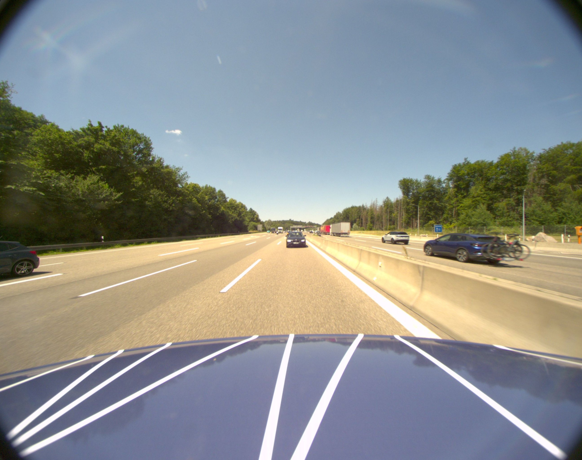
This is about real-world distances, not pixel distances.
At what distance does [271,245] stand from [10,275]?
1667 centimetres

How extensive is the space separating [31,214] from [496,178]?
90236 millimetres

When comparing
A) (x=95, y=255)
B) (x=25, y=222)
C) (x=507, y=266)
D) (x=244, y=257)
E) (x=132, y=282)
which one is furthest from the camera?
(x=25, y=222)

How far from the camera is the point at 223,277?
7475 millimetres

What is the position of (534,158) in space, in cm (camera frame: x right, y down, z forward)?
(6567, -2005, 5529)

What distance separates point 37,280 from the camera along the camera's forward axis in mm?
7825

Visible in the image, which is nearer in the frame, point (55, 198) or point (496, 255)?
point (496, 255)

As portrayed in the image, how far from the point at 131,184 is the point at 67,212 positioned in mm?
11912

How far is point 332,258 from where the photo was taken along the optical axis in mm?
11491

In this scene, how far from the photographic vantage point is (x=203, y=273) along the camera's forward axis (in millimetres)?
8240

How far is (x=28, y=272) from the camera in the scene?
8028 millimetres

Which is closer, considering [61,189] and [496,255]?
[496,255]

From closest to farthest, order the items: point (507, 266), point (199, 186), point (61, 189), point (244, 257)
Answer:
point (507, 266) < point (244, 257) < point (61, 189) < point (199, 186)

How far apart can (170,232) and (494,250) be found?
46.4m

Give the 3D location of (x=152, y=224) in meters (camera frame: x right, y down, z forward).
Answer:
(-25.63, -1.42, 37.49)

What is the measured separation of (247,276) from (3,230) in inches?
976

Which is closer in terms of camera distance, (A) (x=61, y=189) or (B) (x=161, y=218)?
(A) (x=61, y=189)

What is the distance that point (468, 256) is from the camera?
10.7 meters

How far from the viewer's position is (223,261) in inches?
454

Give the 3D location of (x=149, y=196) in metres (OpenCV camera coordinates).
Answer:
(-27.78, -7.04, 39.94)

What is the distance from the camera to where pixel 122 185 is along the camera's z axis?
2810 cm

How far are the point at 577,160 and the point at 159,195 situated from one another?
86266mm

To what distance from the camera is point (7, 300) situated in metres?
5.41
